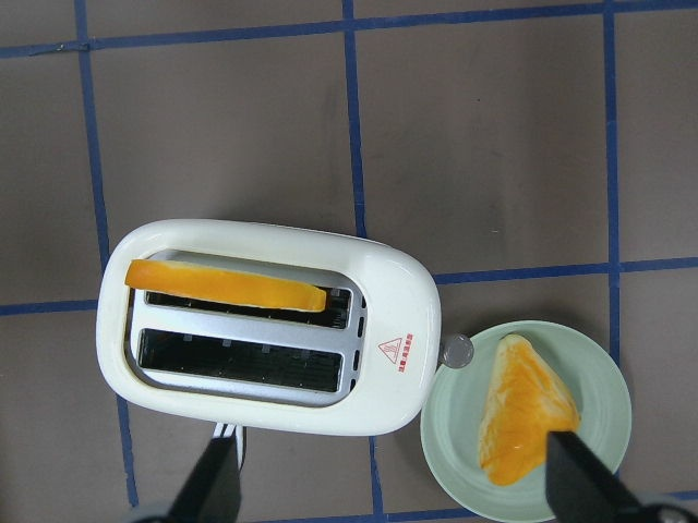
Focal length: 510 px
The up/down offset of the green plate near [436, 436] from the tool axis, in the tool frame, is 14.7 cm down.
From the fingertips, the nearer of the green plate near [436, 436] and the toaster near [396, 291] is the toaster.
